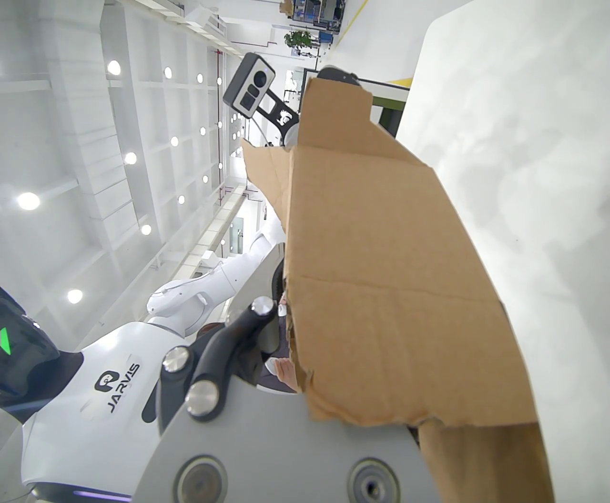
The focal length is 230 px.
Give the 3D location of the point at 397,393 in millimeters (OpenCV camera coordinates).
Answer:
(24, 39, 52)

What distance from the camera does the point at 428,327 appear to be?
64mm

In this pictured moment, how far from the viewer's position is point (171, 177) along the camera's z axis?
5257 mm

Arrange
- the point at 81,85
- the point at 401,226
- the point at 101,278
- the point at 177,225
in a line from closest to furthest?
the point at 401,226 → the point at 81,85 → the point at 101,278 → the point at 177,225

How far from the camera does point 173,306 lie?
51.6 cm

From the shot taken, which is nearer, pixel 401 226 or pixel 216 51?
pixel 401 226

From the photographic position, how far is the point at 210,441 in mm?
46

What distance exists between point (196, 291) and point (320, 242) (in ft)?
1.76

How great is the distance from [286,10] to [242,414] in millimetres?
5585

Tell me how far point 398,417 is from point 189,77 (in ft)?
22.92

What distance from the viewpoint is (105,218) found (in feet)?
12.95

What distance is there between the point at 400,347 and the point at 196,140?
22.838ft

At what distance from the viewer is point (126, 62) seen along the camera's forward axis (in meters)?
3.69

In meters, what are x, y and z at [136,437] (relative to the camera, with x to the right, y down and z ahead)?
(-0.232, 0.287, 0.286)

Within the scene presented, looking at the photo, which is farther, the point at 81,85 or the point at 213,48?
the point at 213,48

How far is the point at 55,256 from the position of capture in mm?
3378

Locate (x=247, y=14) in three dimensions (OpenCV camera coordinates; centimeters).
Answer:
(-99.8, -423.9, 405.4)

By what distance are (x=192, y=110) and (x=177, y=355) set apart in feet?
22.58

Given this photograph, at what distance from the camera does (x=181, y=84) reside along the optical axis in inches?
195.67

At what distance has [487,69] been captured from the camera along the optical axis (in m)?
0.29

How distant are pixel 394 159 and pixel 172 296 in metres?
0.57

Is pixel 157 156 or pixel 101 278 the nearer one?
pixel 101 278

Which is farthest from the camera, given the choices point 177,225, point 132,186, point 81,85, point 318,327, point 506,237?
point 177,225
